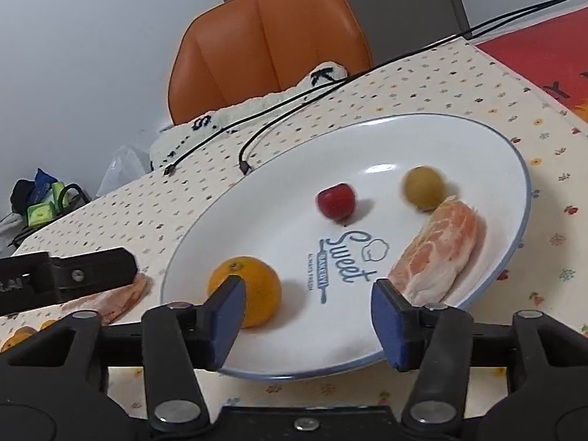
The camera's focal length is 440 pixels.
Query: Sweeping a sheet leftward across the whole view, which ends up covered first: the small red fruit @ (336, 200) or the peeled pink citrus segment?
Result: The peeled pink citrus segment.
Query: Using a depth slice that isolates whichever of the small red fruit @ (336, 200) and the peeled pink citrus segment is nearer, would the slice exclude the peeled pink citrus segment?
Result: No.
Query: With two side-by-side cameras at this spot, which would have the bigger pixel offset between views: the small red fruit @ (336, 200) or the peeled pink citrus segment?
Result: The peeled pink citrus segment.
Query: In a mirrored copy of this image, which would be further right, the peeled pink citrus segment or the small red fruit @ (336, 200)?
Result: The small red fruit.
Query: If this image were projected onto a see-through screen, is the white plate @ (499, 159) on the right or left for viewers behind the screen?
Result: Left.
